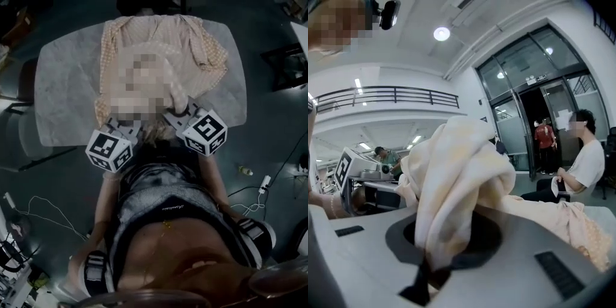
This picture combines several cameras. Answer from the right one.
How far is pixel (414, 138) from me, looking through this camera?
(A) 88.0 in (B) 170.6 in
(B) 170.6 in
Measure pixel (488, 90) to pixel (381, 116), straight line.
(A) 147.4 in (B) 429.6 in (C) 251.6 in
(A) 147.4 in
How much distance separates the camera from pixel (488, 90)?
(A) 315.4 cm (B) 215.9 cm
(A) 315.4 cm
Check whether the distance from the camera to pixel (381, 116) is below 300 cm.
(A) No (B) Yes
(B) Yes
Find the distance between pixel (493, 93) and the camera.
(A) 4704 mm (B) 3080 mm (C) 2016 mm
(B) 3080 mm
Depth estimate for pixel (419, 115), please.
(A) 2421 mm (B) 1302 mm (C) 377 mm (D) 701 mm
(A) 2421 mm
